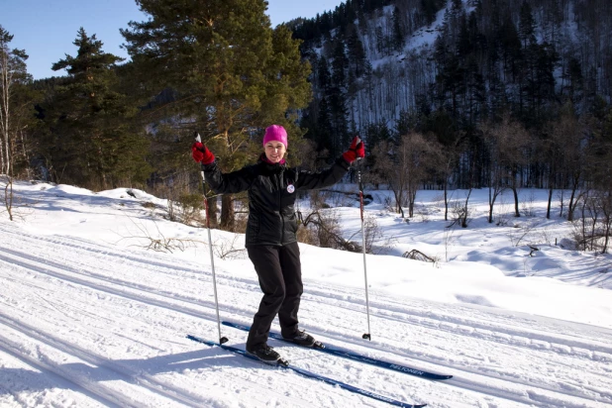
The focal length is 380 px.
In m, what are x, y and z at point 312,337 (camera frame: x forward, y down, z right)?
(3.57, 1.24, 0.06)

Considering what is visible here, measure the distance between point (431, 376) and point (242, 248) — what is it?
6.04 meters

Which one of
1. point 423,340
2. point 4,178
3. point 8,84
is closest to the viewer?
point 423,340

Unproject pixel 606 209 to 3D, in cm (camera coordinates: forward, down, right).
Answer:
(2130, 30, 1672)

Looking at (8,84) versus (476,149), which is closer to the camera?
(8,84)

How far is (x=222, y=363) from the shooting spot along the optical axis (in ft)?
10.4

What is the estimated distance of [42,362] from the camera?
314cm

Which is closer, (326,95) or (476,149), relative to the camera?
(476,149)

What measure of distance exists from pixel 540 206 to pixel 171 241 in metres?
34.8

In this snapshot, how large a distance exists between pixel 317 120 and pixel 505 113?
107 ft

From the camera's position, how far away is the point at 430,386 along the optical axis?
2.79 meters

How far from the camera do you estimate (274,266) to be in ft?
10.3

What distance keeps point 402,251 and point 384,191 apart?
1141 inches

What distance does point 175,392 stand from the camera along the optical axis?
2.75m

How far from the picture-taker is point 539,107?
52.6 m

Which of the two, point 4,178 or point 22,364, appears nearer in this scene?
point 22,364

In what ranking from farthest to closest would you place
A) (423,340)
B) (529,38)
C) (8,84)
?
(529,38)
(8,84)
(423,340)

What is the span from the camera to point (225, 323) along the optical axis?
408cm

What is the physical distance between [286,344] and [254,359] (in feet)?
1.32

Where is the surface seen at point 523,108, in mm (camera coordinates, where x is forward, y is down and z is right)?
(54125, -13515, 30741)

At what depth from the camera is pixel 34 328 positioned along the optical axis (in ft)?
12.4

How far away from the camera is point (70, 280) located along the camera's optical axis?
546 centimetres

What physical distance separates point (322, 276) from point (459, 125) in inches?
2077
